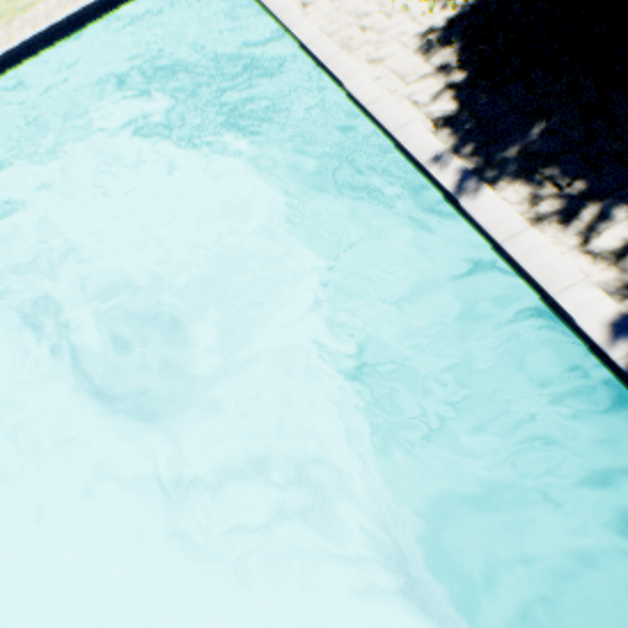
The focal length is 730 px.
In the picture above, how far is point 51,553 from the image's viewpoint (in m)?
9.24

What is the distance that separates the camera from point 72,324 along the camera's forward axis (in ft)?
43.5

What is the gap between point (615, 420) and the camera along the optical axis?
6073 mm

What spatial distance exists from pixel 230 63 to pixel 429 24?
31.3ft

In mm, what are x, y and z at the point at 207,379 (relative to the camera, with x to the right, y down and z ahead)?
(-1527, 951, 10504)

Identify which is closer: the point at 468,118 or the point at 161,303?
the point at 468,118

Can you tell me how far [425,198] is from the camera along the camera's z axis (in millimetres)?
8718

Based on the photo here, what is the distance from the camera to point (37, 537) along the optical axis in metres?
9.56

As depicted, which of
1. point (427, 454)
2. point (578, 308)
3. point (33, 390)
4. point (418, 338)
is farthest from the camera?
point (33, 390)

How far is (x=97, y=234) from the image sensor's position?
15.5 m

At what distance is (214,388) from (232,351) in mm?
694

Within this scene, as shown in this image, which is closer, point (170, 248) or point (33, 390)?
point (33, 390)

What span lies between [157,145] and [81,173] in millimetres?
2268

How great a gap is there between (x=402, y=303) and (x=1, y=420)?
6.87 m

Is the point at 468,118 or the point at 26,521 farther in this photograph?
the point at 26,521

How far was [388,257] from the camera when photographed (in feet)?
35.5

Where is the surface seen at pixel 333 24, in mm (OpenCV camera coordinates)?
(294, -4316, 11122)

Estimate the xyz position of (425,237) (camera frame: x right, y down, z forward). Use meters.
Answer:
(1.52, -1.03, 10.03)

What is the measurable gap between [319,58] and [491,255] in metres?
4.72

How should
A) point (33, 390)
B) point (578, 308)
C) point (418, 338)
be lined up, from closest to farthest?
point (578, 308) < point (418, 338) < point (33, 390)

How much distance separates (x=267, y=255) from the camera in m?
12.2

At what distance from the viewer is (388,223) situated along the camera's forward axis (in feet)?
37.6

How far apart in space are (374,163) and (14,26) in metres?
12.6
